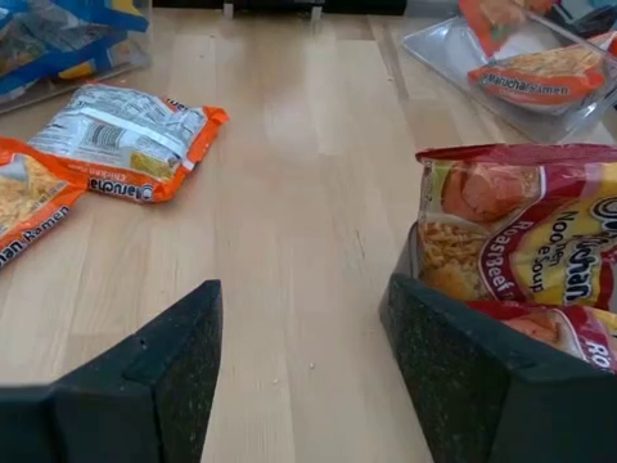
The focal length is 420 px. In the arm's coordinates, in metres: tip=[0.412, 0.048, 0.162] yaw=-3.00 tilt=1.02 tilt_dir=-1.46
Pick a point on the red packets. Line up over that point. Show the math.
Red packets: at (535, 245)
Spot straight below the gripper: (268, 439)
Offset right in the picture ≈ 0.138 m
Offset up in the picture ≈ 0.078 m
Picture right, in the arm's axes = (cos(yaw), sin(yaw)) = (cos(-3.00), sin(-3.00)) = (-0.990, -0.141)
Picture up, in the arm's axes = (-sin(yaw), cos(yaw)) = (0.141, -0.990)
Move = offset right × picture right + offset up × picture up = 0.138 × (-0.990, -0.141) + 0.078 × (0.141, -0.990) = (-0.126, -0.097) m
Goal = tip + move = (0.412, 0.048) + (-0.126, -0.097) = (0.286, -0.049) m
Distance to move = √((-0.126)² + (-0.097)²) = 0.159 m
Lined up before moving (within 0.02 m)? 0.159 ≥ 0.02, so no
